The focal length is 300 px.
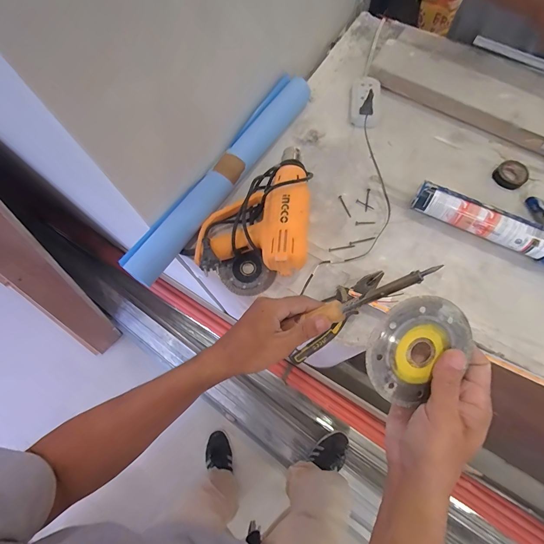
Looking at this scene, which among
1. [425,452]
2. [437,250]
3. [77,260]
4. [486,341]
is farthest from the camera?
[77,260]

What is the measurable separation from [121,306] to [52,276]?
37.4 centimetres

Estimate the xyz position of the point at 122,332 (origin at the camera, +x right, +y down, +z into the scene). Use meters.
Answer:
(-0.648, 0.261, 1.314)

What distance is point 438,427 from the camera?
0.24m

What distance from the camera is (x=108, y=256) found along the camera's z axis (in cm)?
168.6

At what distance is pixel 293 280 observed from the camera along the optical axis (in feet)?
1.75

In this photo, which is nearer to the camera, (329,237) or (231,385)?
(329,237)

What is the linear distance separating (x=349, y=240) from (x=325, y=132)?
254 mm

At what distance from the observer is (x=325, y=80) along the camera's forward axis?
0.68 meters

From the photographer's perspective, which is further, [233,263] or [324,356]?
[324,356]

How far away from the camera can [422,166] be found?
0.59 metres

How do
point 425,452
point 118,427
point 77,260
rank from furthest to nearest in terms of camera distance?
1. point 77,260
2. point 118,427
3. point 425,452

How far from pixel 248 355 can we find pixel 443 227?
1.413 ft

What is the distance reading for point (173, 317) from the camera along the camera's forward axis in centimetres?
130.6

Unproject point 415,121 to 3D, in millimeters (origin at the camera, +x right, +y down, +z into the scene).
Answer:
(293, -307, 618)

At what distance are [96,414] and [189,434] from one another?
0.97 m

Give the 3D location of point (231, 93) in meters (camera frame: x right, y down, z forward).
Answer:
(-0.069, -0.309, 0.524)

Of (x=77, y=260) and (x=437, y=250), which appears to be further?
(x=77, y=260)

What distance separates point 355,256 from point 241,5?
414 mm

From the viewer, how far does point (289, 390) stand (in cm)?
117.6

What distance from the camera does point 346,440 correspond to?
1057 mm

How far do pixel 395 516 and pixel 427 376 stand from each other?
0.12 metres

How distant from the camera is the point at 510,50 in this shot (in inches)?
23.52
